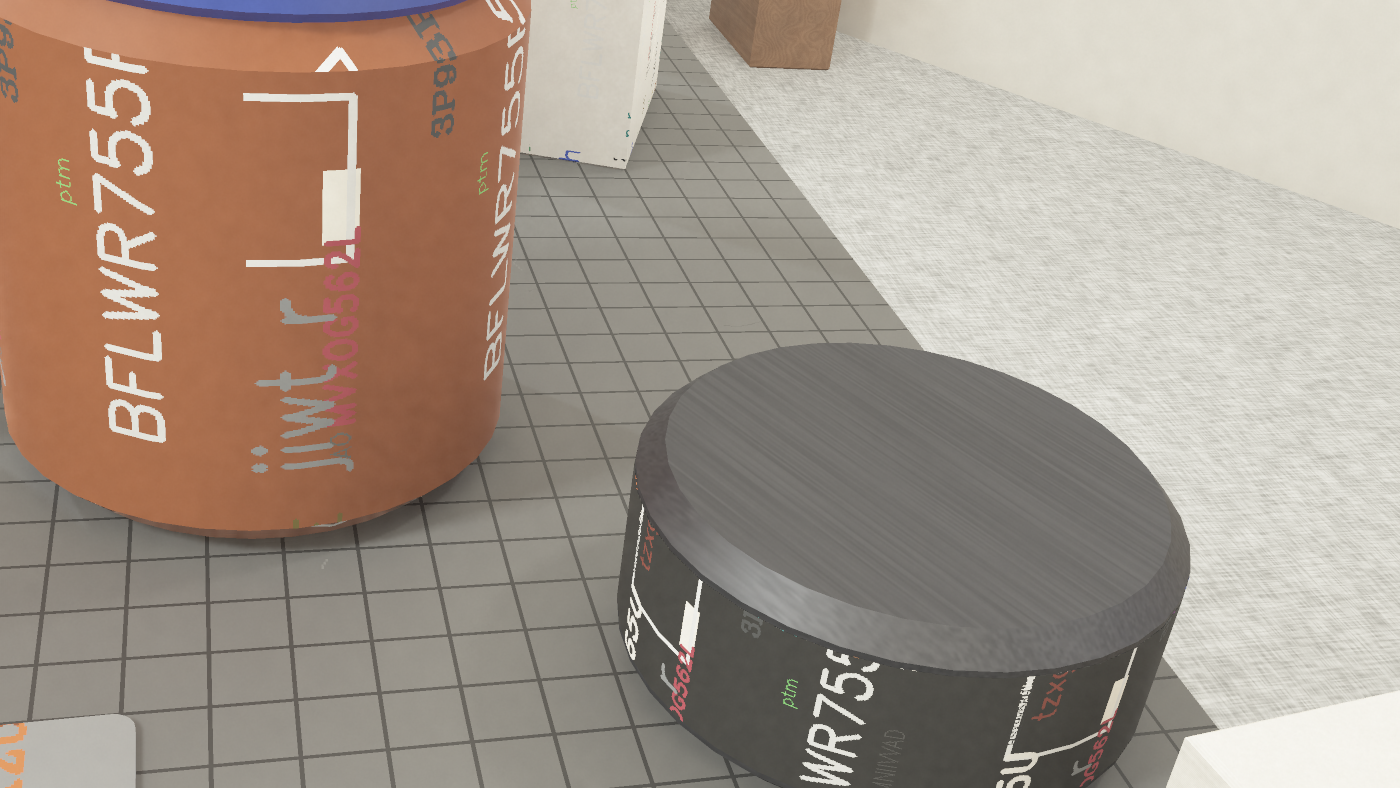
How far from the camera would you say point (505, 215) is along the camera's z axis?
0.26 meters

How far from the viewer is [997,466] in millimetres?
242

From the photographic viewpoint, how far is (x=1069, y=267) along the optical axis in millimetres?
2492

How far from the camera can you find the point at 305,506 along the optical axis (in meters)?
0.25

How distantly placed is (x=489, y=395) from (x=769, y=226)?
13.9 cm

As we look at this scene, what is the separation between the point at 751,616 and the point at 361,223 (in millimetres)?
81

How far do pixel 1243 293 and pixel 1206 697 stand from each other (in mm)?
1068

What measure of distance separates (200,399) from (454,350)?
41 millimetres

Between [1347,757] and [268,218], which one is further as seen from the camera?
[268,218]

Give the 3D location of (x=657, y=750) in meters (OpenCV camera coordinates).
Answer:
(-0.006, 0.052, 0.228)

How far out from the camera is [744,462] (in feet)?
0.76

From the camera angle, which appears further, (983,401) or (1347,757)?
(983,401)

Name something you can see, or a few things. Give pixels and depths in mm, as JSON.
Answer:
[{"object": "can", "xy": [896, 572], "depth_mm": 214}]

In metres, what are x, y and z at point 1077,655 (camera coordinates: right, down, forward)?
(0.050, 0.035, 0.209)

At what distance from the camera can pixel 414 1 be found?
0.22 m

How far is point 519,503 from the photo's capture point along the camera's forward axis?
27.7cm

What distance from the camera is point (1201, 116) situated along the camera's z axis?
9.823 ft

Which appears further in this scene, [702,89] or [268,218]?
[702,89]
